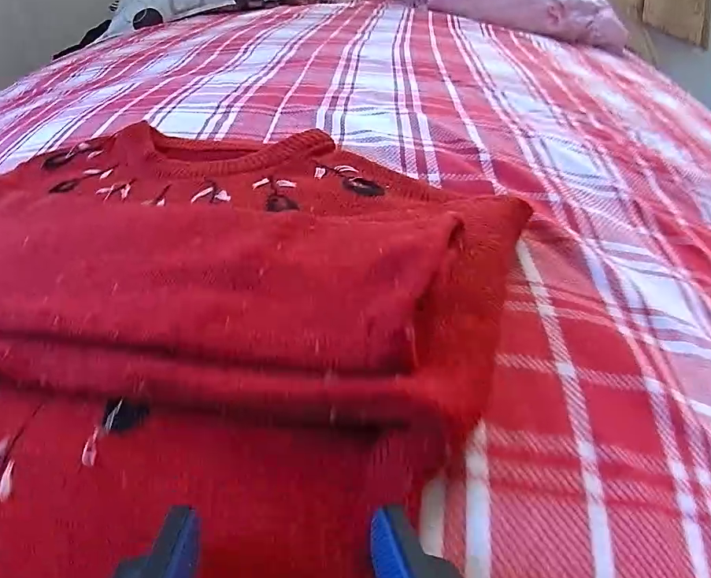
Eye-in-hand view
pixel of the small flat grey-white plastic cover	Not in this picture
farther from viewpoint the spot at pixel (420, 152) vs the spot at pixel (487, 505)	The spot at pixel (420, 152)
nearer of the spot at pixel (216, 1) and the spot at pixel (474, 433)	The spot at pixel (474, 433)
